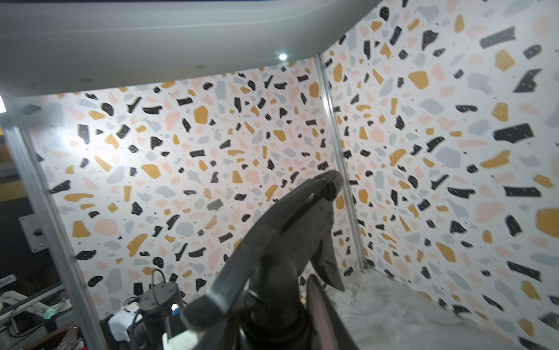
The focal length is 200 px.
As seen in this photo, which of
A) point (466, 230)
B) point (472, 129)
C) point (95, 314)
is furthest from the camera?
point (95, 314)

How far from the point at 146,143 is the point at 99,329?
55.2cm

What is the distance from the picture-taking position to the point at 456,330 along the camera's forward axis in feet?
1.87

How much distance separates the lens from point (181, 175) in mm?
710

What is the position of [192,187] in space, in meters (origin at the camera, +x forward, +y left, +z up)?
(0.723, 0.306, -0.048)

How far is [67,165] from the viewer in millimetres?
587

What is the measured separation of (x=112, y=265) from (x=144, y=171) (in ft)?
0.96

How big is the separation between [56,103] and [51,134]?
8.9cm

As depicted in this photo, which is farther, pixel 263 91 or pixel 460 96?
pixel 263 91

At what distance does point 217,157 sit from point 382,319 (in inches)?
31.05

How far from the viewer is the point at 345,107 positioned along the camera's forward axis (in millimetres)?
834

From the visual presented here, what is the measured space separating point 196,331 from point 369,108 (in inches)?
32.06

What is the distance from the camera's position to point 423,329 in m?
0.59

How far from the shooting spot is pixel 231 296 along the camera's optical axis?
6.5cm

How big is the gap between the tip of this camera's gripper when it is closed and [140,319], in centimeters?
36.9

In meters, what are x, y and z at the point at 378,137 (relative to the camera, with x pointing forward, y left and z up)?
(0.727, -0.381, 0.125)

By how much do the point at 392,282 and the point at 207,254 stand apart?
747 mm

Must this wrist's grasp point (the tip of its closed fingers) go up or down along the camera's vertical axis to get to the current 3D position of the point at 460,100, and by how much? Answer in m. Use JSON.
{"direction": "up", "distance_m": 0.222}

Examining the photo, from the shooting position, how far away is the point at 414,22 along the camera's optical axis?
539mm

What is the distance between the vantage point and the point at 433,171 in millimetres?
589

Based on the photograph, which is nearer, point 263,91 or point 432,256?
point 432,256

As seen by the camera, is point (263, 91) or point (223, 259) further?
point (263, 91)

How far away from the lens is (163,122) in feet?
2.27

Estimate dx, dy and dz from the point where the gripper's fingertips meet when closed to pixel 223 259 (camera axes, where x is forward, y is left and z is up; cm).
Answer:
(66.1, 20.1, -25.8)

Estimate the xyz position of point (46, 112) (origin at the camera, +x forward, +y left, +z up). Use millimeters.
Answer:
(571, 669, 167)

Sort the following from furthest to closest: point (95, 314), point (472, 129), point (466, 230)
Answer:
point (95, 314) > point (466, 230) > point (472, 129)

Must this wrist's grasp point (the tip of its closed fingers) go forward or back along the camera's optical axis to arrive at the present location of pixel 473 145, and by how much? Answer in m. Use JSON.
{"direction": "forward", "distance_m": 0.396}
